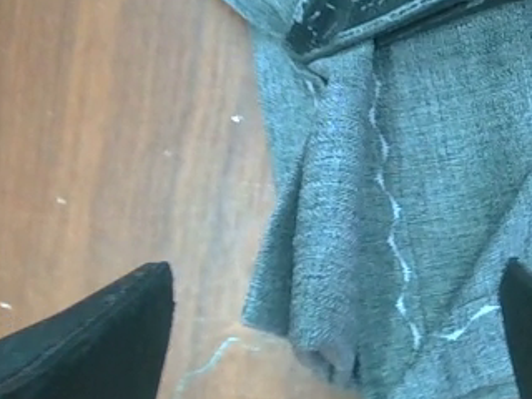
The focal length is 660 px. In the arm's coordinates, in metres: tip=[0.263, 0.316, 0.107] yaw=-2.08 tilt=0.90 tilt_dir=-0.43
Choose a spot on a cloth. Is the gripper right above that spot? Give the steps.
Cloth: at (421, 147)
Spot straight below the gripper: (348, 264)
Error right in the picture ~ 0.022 m
Error up in the picture ~ 0.037 m
Picture right, in the arm's axes = (cos(yaw), sin(yaw)) = (cos(-2.08), sin(-2.08)) = (-0.487, -0.873)
Picture up, in the arm's axes = (-sin(yaw), cos(yaw)) = (0.873, -0.487)
Move = error right * picture right + error up * picture up = 0.022 * (-0.487, -0.873) + 0.037 * (0.873, -0.487) = (0.022, -0.037) m
New position = tip + move = (0.263, 0.316) + (0.022, -0.037) = (0.285, 0.279) m
Distance to move = sqrt(0.022**2 + (-0.037)**2) = 0.043 m
Lined up (within 0.02 m)? 0.043 >= 0.02, so no
